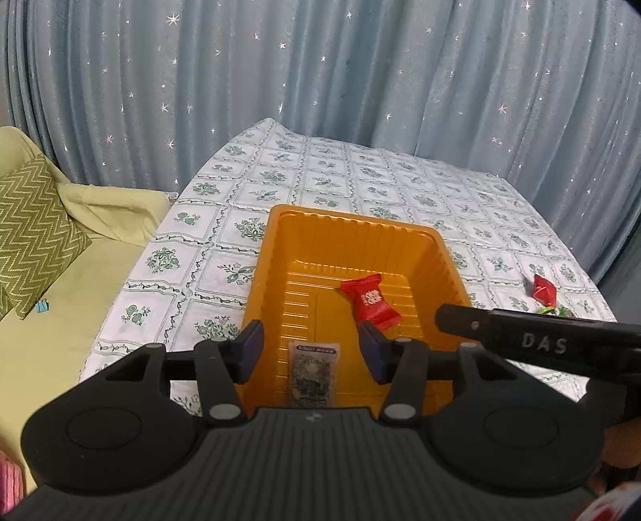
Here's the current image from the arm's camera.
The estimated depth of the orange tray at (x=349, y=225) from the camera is 35.9cm.
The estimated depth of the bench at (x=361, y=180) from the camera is 58.9cm.
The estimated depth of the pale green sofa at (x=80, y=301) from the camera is 63.4cm.
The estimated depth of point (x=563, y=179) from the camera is 79.0cm.
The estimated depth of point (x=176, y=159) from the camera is 83.0cm.
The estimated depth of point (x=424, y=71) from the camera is 64.1cm.
